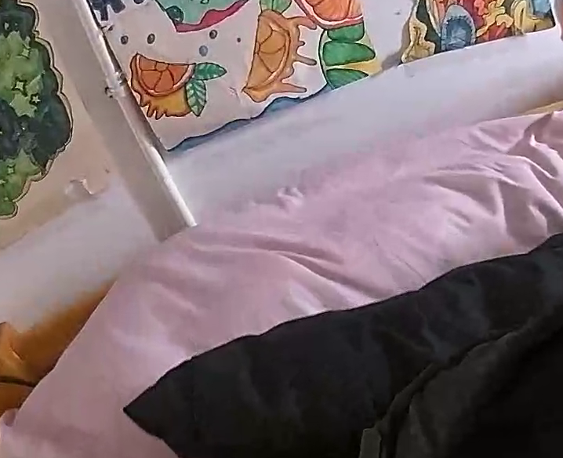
the surface at (394, 253) distance from lens = 41 centimetres
depth of the surface at (99, 149) = 50 centimetres
the surface at (55, 429) depth (from camera) = 36 centimetres
the surface at (45, 102) distance from viewpoint = 46 centimetres
the surface at (302, 101) camera distance = 52 centimetres
